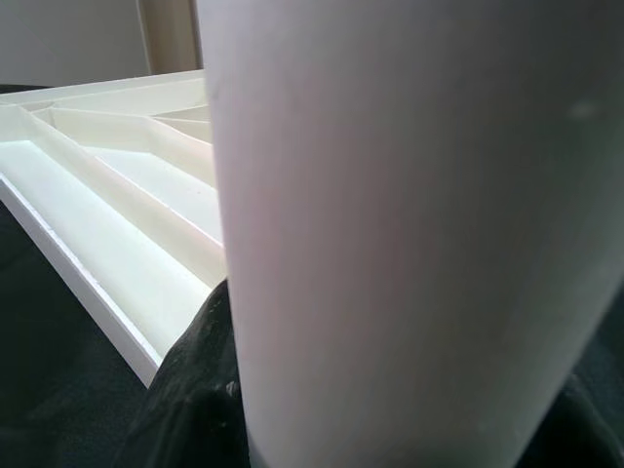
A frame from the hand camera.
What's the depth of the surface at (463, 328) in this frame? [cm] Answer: About 5.6 centimeters.
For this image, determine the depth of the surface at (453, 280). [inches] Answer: About 2.1 inches.
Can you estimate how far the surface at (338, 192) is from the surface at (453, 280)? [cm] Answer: About 2.0 centimeters.
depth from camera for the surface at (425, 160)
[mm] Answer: About 46 millimeters.
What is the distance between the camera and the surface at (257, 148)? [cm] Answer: About 5.2 centimeters.
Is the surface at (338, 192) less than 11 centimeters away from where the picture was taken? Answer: Yes.
